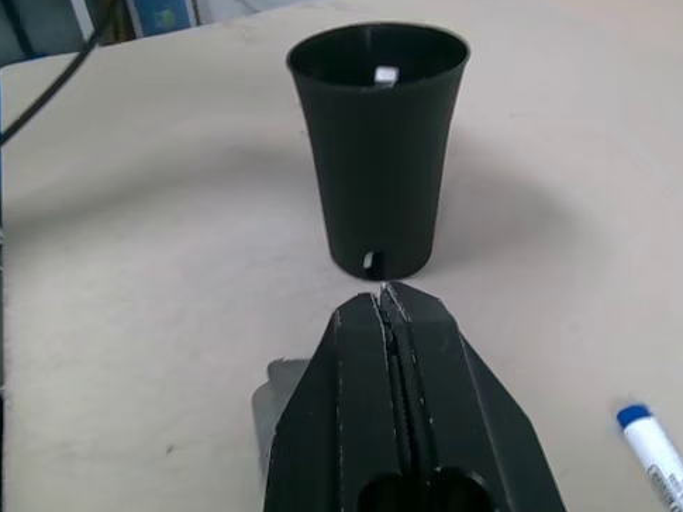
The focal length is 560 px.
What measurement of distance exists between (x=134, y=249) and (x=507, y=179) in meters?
0.222

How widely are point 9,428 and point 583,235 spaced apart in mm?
287

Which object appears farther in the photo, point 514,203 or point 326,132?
point 514,203

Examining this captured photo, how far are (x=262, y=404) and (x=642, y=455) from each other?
0.457ft

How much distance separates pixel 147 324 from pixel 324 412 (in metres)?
0.226

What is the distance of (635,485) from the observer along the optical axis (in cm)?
18.8

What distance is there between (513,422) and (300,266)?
0.230m

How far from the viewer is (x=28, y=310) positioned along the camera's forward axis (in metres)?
0.287

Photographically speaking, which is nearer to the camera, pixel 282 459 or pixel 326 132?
pixel 282 459

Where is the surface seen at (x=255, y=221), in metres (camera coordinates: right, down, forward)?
(-0.050, -0.020, 0.326)

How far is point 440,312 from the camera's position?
80 mm

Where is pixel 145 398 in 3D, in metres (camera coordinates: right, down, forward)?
(-0.085, 0.062, 0.236)

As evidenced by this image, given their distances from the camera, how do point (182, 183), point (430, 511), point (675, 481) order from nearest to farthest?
point (430, 511) < point (675, 481) < point (182, 183)

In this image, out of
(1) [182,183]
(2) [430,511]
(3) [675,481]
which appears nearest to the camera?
(2) [430,511]

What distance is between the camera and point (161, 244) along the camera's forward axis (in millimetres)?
318

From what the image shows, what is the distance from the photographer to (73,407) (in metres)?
0.237

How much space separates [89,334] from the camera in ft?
0.883

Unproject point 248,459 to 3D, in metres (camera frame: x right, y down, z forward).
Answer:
(-0.036, 0.078, 0.208)

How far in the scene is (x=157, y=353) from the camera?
25.5cm

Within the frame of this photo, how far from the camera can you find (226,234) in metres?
0.319

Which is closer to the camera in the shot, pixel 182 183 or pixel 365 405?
pixel 365 405

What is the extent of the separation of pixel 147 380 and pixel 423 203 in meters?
0.148

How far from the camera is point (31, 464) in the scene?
0.217 meters
